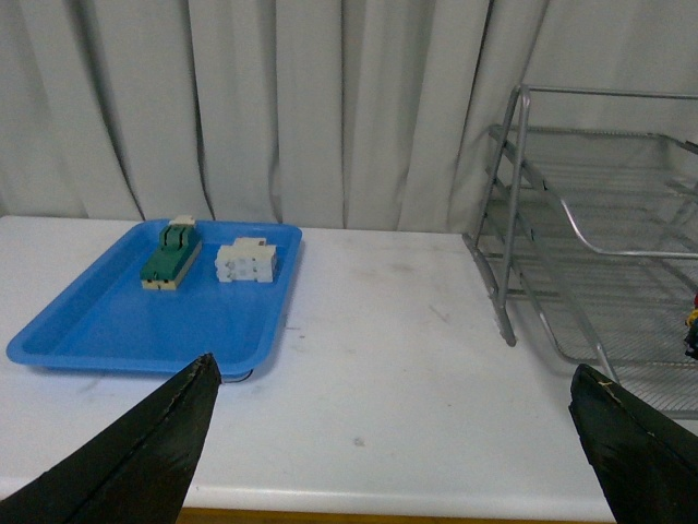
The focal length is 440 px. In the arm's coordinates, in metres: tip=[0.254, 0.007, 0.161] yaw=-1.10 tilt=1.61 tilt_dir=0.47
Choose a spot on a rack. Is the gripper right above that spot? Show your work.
Rack: at (513, 219)
Where the gripper would land: below the image
Offset right in the image ≈ 0.182 m
Offset up in the image ≈ 0.379 m
Image right, in the arm's axes = (cos(yaw), sin(yaw)) = (cos(-1.10), sin(-1.10)) = (0.454, -0.891)
Image up, in the arm's axes = (-sin(yaw), cos(yaw)) = (0.891, 0.454)
Move = offset right × image right + offset up × image up = 0.182 × (0.454, -0.891) + 0.379 × (0.891, 0.454) = (0.420, 0.010) m
Target = tip + move = (0.254, 0.007) + (0.420, 0.010) = (0.674, 0.017) m
Distance to move = √(0.420² + 0.010²) = 0.420 m
Lined up (within 0.02 m)? 0.420 ≥ 0.02, so no
